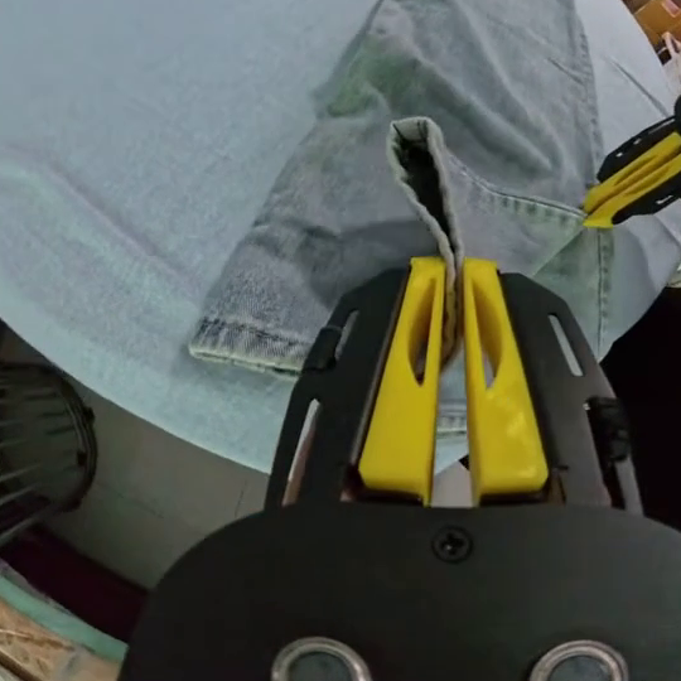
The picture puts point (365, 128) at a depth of 24.9 cm.
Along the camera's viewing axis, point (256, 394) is 23.3 cm out.
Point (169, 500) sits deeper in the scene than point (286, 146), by 76.6 cm.
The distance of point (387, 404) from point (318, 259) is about 18.8 cm.
